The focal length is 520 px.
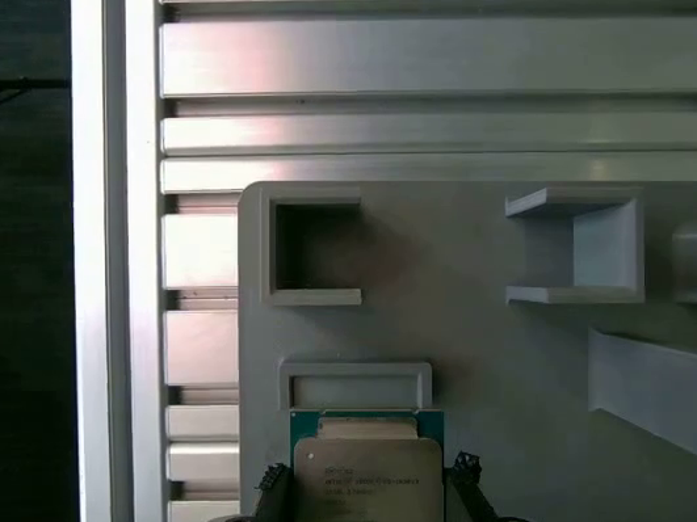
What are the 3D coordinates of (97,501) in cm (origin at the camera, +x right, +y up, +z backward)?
(-10.6, -10.2, -21.2)

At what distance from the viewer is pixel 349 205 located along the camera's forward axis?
0.589ft

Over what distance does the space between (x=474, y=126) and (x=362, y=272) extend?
0.252 ft

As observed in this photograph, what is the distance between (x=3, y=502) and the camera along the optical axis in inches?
39.47

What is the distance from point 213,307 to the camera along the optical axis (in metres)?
0.216

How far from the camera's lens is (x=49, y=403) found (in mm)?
1004

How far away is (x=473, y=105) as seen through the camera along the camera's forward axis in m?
0.219

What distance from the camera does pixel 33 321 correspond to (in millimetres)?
1008

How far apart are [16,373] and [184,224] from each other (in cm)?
101.7

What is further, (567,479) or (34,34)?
(34,34)

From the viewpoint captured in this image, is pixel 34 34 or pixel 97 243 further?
pixel 34 34

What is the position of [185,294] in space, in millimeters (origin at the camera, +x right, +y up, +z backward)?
(-68, -14, -217)

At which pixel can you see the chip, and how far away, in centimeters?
(368, 493), 15.0 centimeters

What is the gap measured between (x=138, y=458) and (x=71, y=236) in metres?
0.933

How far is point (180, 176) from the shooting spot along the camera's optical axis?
0.215 m

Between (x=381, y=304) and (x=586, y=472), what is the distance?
0.108 meters

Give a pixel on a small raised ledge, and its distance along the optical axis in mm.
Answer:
[355, 384], 197 mm

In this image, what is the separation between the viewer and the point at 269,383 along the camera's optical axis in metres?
0.207
